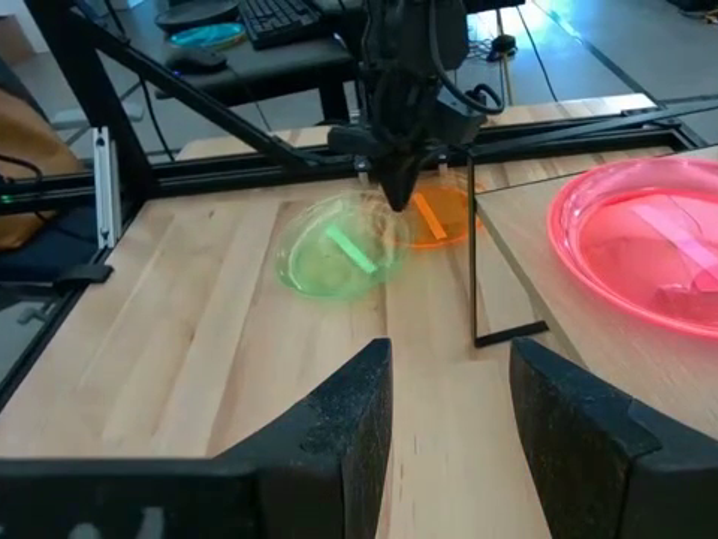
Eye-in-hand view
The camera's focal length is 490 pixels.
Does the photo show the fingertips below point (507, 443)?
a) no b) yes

a) no

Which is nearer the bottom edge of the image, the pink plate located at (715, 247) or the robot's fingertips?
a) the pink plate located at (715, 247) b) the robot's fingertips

b) the robot's fingertips

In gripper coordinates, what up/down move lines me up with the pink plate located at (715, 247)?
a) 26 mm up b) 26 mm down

b) 26 mm down

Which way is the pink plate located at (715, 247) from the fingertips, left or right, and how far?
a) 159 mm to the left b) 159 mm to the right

b) 159 mm to the right

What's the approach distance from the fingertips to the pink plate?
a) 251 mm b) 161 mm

b) 161 mm

